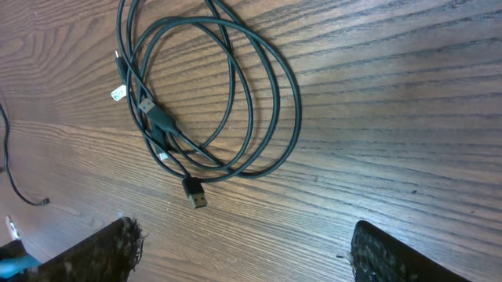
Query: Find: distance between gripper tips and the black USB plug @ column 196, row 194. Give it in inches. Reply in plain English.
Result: The black USB plug @ column 196, row 194 is located 6.1 inches from the end effector's fingertips.
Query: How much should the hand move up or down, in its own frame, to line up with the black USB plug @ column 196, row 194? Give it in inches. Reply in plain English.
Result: The TCP, moving up or down in gripper coordinates to center on the black USB plug @ column 196, row 194, needs to go 3.0 inches down.
